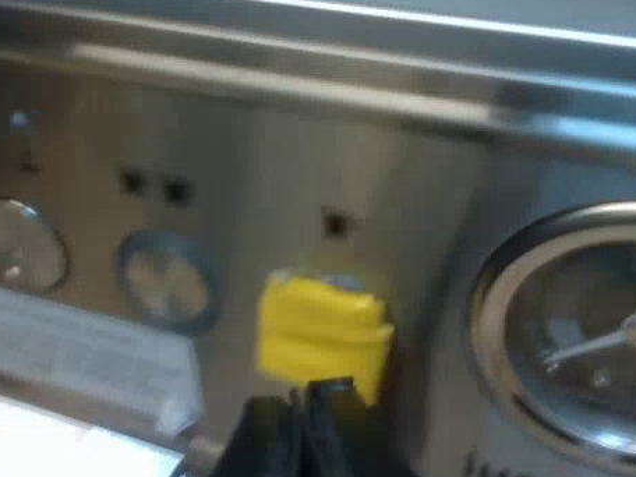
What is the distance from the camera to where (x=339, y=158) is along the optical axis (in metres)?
0.12

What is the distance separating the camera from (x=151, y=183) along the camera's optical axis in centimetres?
13.6

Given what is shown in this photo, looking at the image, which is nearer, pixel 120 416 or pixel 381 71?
pixel 381 71

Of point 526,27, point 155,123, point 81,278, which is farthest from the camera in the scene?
point 81,278

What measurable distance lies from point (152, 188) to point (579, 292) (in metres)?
0.07

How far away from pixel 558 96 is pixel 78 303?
97mm

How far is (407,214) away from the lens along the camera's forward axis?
12.2cm

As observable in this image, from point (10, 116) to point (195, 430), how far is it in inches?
2.79

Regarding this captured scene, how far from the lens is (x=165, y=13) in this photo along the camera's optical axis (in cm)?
12.0

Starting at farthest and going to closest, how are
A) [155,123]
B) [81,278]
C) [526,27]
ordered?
[81,278] → [155,123] → [526,27]

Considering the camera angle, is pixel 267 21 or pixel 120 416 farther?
pixel 120 416

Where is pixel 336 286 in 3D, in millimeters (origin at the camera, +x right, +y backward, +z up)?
(3, -133, -8)

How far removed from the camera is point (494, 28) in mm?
107

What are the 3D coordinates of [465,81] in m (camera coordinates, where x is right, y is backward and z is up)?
(0.019, -0.109, 0.020)

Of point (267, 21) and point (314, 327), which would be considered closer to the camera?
point (267, 21)

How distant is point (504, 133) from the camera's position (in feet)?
0.36

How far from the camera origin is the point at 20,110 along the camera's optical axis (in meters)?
0.14

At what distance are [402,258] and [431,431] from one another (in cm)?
3.6

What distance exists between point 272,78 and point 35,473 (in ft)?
1.30

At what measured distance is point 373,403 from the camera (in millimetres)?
143

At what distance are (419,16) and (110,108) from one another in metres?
0.05

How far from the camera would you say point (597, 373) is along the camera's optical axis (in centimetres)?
12.8

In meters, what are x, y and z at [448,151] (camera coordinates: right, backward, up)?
(0.017, -0.115, 0.012)
